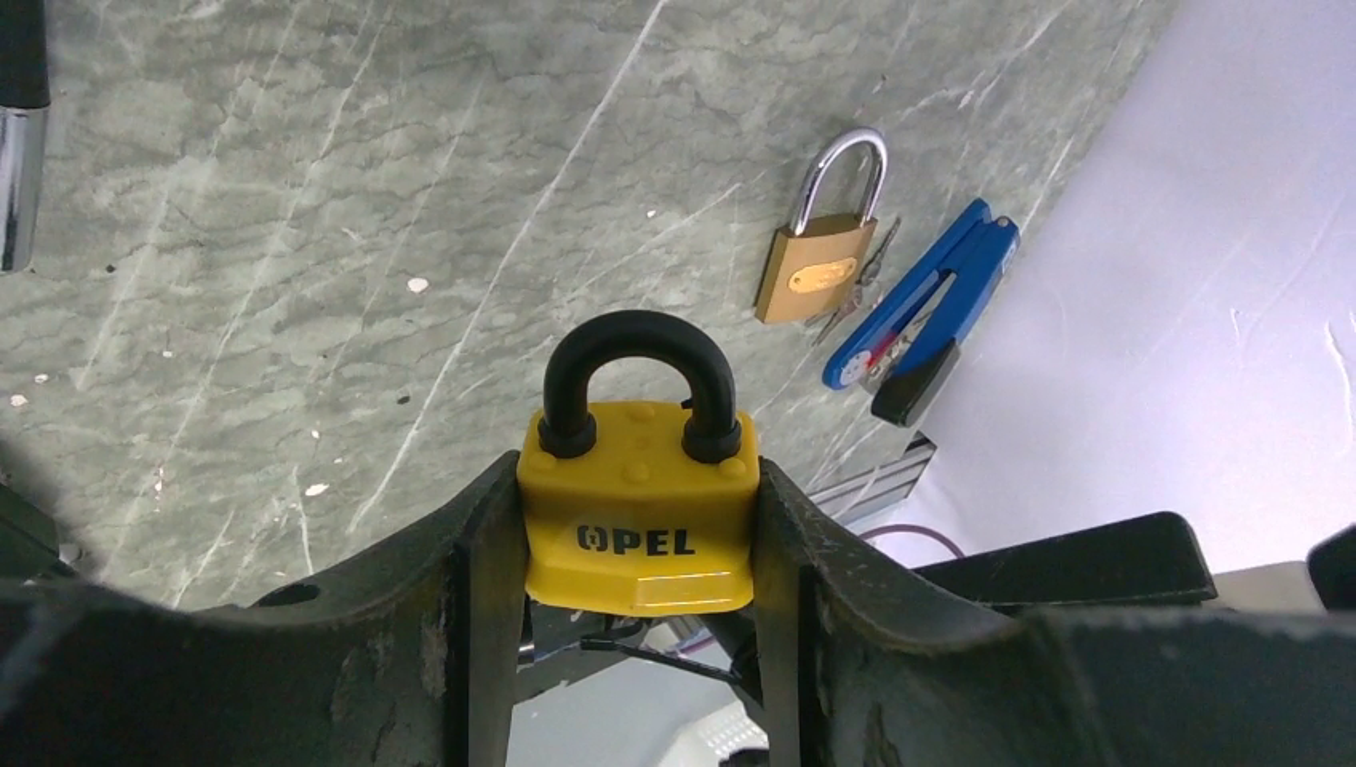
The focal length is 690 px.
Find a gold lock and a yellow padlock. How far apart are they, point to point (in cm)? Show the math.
Gold lock: at (821, 243), depth ≈ 34.2 cm
Yellow padlock: at (637, 470), depth ≈ 12.2 cm
Gap across the image ≈ 11.7 cm
Depth gap = 34.2 - 12.2 = 22.0 cm
Straight-line distance = sqrt(gap across the image^2 + depth gap^2) = sqrt(11.7^2 + 22.0^2) = 24.9 cm
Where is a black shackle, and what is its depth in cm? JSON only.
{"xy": [624, 334], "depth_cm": 11.1}
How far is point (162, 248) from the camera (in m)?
0.187
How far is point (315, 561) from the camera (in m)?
0.293
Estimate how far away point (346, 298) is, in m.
0.228
